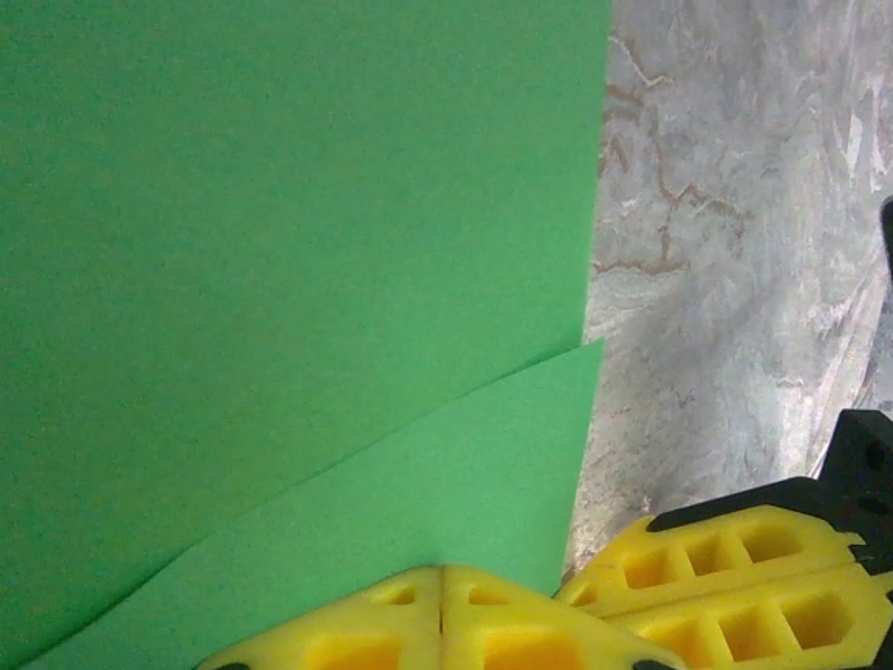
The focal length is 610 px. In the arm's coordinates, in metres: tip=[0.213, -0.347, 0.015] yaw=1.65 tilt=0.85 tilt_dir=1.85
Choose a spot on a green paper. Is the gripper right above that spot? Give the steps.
Green paper: at (471, 486)
Where the gripper would land: (426, 594)
Error right in the image ≈ 0.009 m
Error up in the image ≈ 0.016 m
Image right, in the arm's axes = (cos(yaw), sin(yaw)) = (cos(1.65), sin(1.65)) = (-0.079, 0.997)
Image up, in the arm's axes = (-sin(yaw), cos(yaw)) = (-0.997, -0.079)
Move = error right · image right + error up · image up = 0.009 · (-0.079, 0.997) + 0.016 · (-0.997, -0.079) = (-0.017, 0.008) m
Target = tip + move = (0.213, -0.347) + (-0.017, 0.008) = (0.196, -0.339) m
Distance to move = √((-0.017)² + 0.008²) = 0.019 m
Lined up (within 0.02 m)? 0.019 < 0.02, so yes
